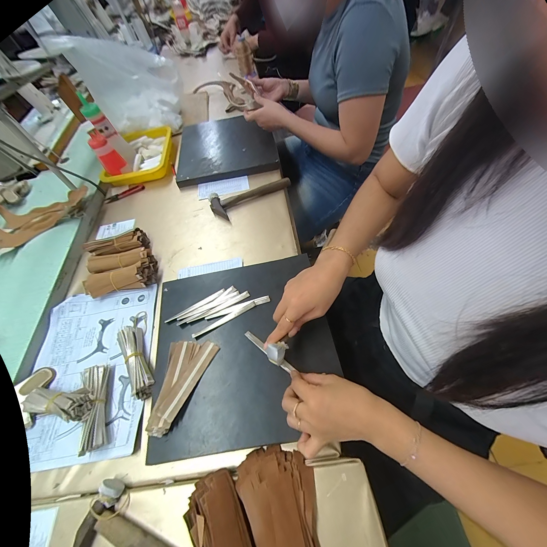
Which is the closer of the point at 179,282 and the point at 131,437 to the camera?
the point at 131,437

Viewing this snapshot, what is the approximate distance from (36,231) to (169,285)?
423mm

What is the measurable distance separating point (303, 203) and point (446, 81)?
538 millimetres

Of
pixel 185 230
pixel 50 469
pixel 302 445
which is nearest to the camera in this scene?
pixel 302 445

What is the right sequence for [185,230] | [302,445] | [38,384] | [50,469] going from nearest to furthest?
[302,445] → [50,469] → [38,384] → [185,230]

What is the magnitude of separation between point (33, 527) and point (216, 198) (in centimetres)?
63.4

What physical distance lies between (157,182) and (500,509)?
34.91 inches

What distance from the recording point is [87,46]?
58.7 cm

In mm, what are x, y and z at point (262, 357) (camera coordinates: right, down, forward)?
(-17, 136, 379)

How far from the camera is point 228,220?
58.1cm

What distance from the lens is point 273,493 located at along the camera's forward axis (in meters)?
0.285

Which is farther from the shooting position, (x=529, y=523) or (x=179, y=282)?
(x=179, y=282)

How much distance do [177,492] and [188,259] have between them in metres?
0.400

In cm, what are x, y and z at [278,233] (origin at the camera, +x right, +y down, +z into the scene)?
(1.1, -9.4, 54.6)

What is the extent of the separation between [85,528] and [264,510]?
23.4cm

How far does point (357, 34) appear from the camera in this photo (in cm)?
45.1

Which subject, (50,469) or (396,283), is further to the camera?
(50,469)

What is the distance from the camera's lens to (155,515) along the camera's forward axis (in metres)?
0.310

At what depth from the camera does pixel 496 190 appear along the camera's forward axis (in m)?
0.166

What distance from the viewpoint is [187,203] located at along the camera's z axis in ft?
2.064

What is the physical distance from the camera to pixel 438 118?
0.214m

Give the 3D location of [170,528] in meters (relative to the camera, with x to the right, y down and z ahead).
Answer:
(-0.133, 0.330, 0.301)

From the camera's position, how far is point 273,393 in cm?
34.9
